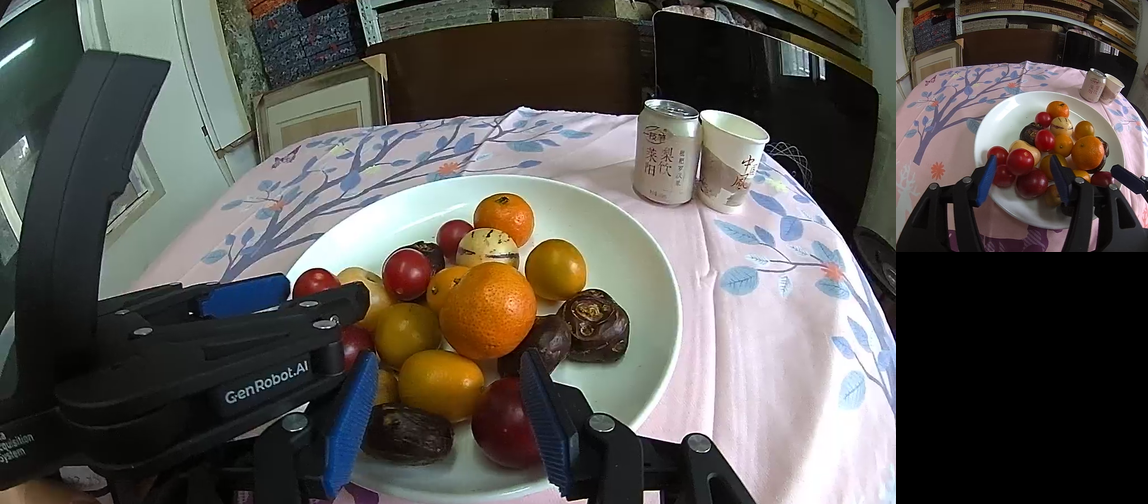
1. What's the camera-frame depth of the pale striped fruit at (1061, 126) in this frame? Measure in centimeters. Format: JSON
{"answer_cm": 18.4}
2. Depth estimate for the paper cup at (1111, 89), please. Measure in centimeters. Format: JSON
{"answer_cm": 26.4}
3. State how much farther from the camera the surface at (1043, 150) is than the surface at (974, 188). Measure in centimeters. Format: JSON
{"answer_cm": 8.7}
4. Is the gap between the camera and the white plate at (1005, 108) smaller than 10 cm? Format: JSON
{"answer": false}
